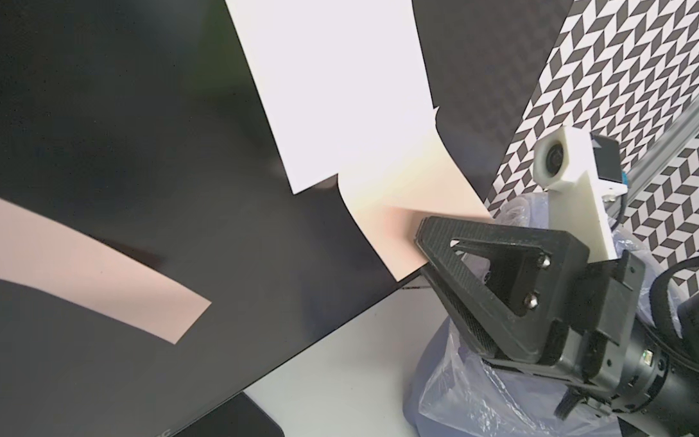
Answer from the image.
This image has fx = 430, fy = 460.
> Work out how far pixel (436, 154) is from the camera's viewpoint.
The camera is 232 mm from pixel (436, 154).
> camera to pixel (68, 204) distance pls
About 131 mm from the camera.
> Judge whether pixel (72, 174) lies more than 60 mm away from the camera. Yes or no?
Yes.
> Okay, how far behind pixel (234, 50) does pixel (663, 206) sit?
Around 584 mm, I think.
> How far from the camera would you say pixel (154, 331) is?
184 mm.
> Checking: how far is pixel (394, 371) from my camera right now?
548 mm or so.
